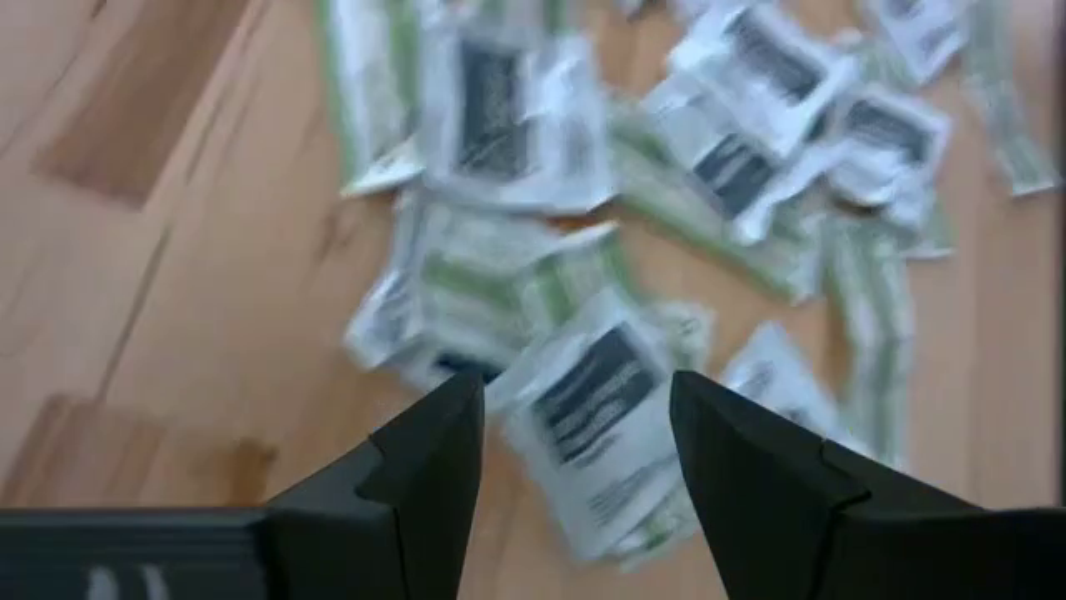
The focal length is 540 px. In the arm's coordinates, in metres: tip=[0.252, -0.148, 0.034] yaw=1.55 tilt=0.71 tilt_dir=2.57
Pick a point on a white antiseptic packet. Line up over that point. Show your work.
White antiseptic packet: pixel (583, 389)
Spot straight below the gripper: (537, 404)
Gap right in the picture ≈ 0.013 m
Gap up in the picture ≈ 0.004 m
Picture right, in the arm's axes = (cos(yaw), sin(yaw)) = (cos(1.55), sin(1.55)) = (0.021, 1.000)
Picture up, in the arm's axes = (-sin(yaw), cos(yaw)) = (-1.000, 0.021)
Move = gap right × picture right + gap up × picture up = 0.013 × (0.021, 1.000) + 0.004 × (-1.000, 0.021) = (-0.004, 0.013) m
Goal = tip + move = (0.252, -0.148) + (-0.004, 0.013) = (0.248, -0.135) m
Length of the move = √((-0.004)² + 0.013²) = 0.014 m
Lined up before moving (within 0.02 m)? 0.014 < 0.02, so yes
